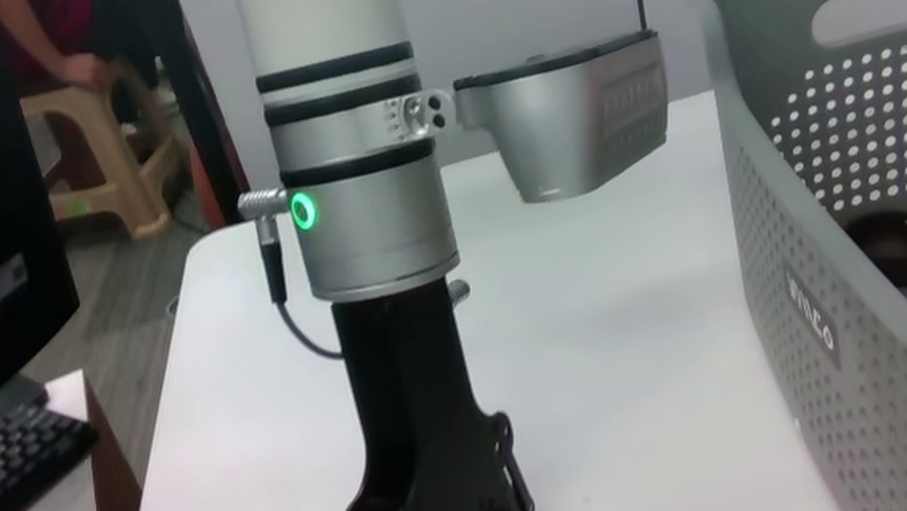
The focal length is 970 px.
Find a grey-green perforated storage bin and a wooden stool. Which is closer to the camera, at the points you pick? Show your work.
Grey-green perforated storage bin: pixel (813, 116), depth ~ 52.4 cm
Wooden stool: pixel (130, 192), depth ~ 265.0 cm
Comparison: 52.4 < 265.0
Closer to the camera: grey-green perforated storage bin
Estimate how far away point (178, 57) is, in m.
1.289
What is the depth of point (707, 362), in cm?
51.8
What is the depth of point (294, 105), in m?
0.340
